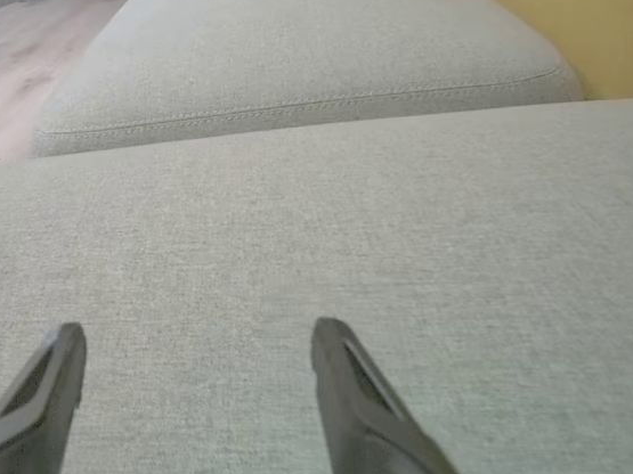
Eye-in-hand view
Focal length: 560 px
Q1. Which object lies further away from the lens, the surface at column 374, row 0 or the surface at column 105, row 217?
A1. the surface at column 374, row 0

Q2. Please report the distance between the lens and the surface at column 245, row 381. I need it in cm. Round it.
A2. 18 centimeters

Q3. Range to the surface at column 629, row 39? I need it in cm. Round it.
A3. 56 centimeters

Q4. please estimate depth for the surface at column 574, row 5
I need it in cm. Round it.
A4. 64 centimeters

Q5. Who's closer to the camera, the surface at column 152, row 438 or the surface at column 619, row 362?
A5. the surface at column 152, row 438

